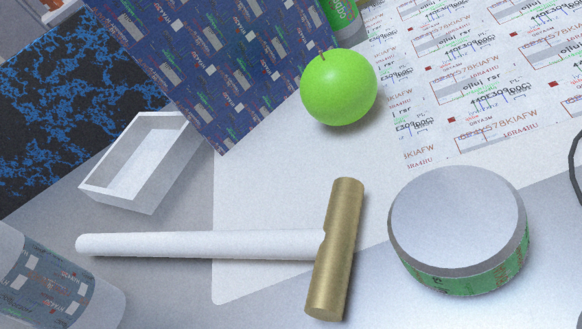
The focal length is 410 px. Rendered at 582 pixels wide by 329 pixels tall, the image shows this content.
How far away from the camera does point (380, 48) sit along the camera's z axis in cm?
47.3

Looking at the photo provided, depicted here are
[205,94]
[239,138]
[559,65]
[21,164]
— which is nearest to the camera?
[559,65]

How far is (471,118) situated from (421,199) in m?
0.114

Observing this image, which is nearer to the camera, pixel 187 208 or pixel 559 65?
pixel 559 65

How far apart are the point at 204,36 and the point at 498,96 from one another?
28.2 centimetres

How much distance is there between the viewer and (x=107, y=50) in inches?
31.06

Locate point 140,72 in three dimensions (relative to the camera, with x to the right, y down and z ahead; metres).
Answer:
(-0.308, -0.187, 0.834)

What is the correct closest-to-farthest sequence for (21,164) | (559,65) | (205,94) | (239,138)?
(559,65) < (205,94) < (239,138) < (21,164)

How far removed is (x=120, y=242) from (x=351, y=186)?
0.254 meters

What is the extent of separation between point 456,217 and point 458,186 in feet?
0.079

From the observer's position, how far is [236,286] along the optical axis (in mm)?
350

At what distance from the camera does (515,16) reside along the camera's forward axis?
40.2cm

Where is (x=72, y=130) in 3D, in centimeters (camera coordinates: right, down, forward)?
(-45.7, -7.1, 85.3)

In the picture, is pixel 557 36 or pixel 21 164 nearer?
pixel 557 36

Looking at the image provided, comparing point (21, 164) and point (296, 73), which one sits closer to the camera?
point (296, 73)

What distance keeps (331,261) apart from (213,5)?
275 mm

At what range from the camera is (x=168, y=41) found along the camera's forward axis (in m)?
0.396

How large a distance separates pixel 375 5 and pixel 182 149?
314 mm

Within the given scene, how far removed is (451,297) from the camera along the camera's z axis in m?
0.264

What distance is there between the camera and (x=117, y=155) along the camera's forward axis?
1.859 ft

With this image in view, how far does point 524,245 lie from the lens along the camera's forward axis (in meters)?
0.243

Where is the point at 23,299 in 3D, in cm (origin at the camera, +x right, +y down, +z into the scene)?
(-21.2, 10.7, 32.4)

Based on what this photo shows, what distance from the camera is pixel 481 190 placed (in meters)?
0.263
